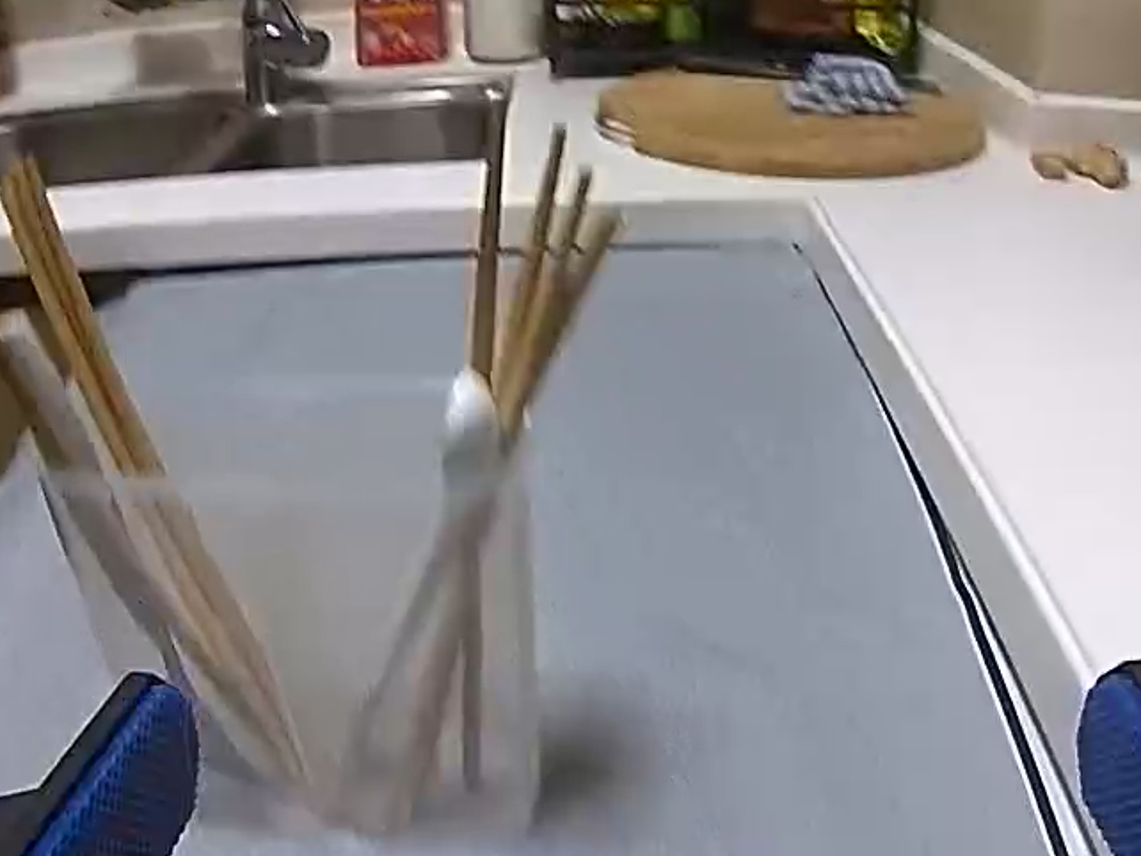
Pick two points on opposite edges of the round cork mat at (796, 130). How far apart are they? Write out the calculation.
Real size ≈ 34.2 cm
Edge pixels: (594, 114), (984, 145)
Size in the image = sqrt((984 - 594)^2 + (145 - 114)^2) = 391 px
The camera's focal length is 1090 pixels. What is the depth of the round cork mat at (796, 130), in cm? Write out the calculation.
Distance from the camera = focal length * real size / size in the image = 1090 * 34.2 / 391 = 95.3 cm
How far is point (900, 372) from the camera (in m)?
0.558
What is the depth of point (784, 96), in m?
0.972
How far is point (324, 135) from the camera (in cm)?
109.7
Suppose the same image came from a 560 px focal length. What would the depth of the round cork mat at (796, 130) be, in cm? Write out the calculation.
Distance from the camera = focal length * real size / size in the image = 560 * 34.2 / 391 = 49.0 cm
